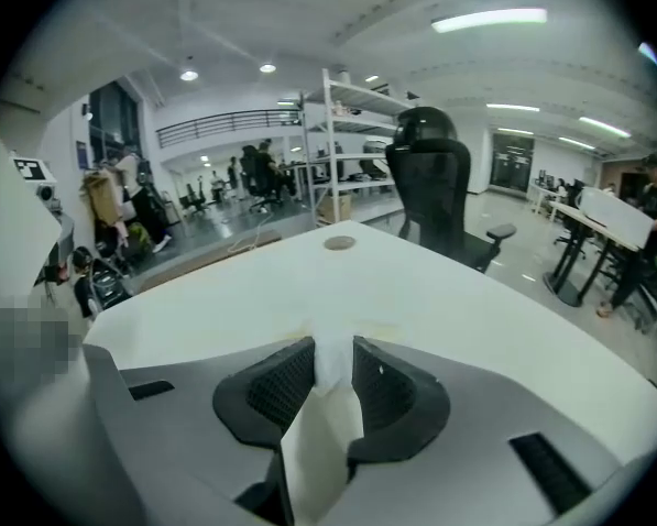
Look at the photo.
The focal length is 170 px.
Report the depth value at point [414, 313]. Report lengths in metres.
Roughly 0.143 metres from the viewpoint.
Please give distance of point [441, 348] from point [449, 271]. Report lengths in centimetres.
It comes to 11.3 centimetres.
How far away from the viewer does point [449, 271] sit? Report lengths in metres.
It's about 0.184 metres away.
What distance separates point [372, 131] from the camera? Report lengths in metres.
Looks like 2.145 metres.
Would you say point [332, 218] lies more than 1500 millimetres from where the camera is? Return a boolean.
True
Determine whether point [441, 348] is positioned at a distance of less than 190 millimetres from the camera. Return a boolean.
True
